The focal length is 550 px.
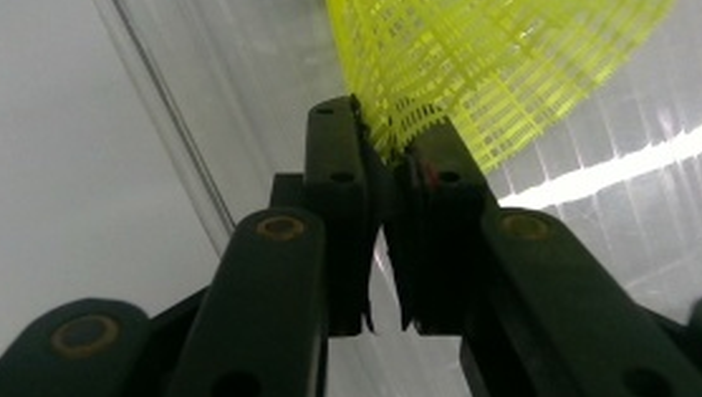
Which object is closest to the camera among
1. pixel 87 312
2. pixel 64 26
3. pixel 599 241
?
pixel 87 312

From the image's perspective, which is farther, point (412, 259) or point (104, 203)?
point (104, 203)

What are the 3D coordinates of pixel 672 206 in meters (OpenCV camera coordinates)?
(0.094, 0.002, 0.161)

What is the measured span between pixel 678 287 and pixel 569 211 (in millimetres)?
44

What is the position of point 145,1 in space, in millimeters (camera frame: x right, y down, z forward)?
(-51, -49, 133)

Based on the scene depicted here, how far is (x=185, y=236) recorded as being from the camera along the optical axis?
14.6 cm

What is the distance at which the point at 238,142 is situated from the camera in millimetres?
143

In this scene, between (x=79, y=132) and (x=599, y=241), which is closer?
(x=79, y=132)

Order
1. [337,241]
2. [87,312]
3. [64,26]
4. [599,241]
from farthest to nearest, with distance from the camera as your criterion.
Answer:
[599,241], [64,26], [337,241], [87,312]

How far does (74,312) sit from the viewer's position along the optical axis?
0.063 meters

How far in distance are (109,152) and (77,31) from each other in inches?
1.21

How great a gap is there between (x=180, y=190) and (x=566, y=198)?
107mm

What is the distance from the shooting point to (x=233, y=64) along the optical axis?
13.8cm

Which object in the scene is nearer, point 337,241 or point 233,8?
point 337,241

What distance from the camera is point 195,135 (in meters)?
0.141

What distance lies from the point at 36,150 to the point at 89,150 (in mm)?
13

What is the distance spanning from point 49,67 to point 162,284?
6.2 cm

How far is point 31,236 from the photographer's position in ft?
0.462

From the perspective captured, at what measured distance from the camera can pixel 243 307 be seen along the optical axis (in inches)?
2.50

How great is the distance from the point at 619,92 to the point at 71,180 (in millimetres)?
149

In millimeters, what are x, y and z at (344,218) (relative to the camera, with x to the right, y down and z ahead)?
(-1, 3, 84)

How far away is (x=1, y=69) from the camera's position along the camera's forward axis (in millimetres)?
132

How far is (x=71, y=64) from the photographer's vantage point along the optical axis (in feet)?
0.439
